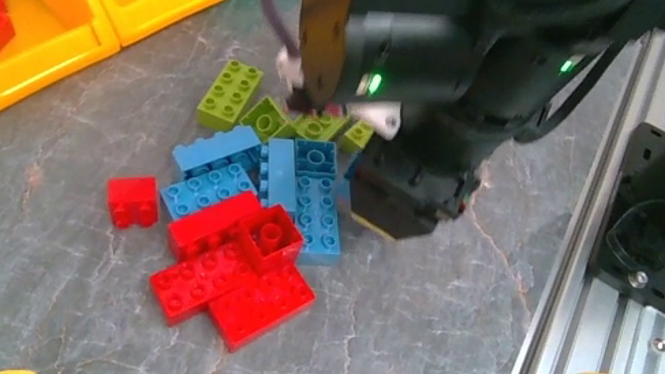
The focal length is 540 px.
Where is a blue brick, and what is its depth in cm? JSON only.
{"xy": [185, 197], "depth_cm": 38.0}
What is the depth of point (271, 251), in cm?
35.4
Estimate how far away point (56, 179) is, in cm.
39.2
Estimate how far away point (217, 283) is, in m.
0.348
